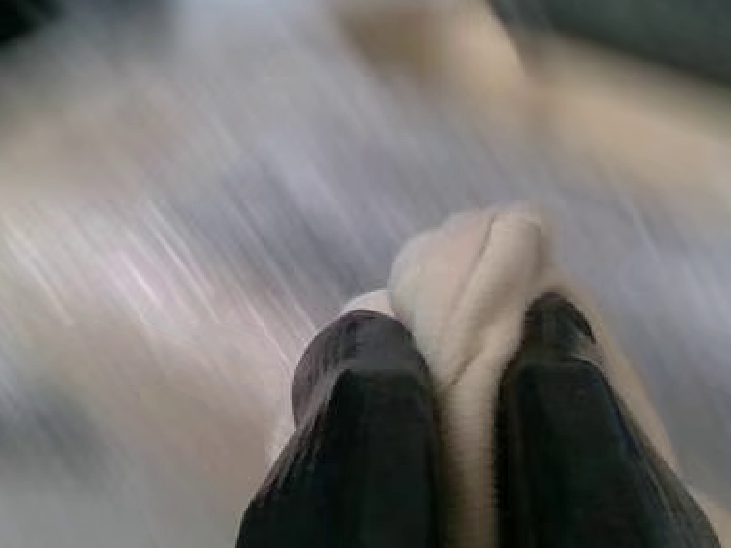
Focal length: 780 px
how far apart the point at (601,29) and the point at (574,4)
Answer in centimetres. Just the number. 2.3
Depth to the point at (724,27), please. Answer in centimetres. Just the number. 45.3
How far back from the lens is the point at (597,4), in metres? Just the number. 0.471
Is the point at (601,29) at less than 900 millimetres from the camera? Yes
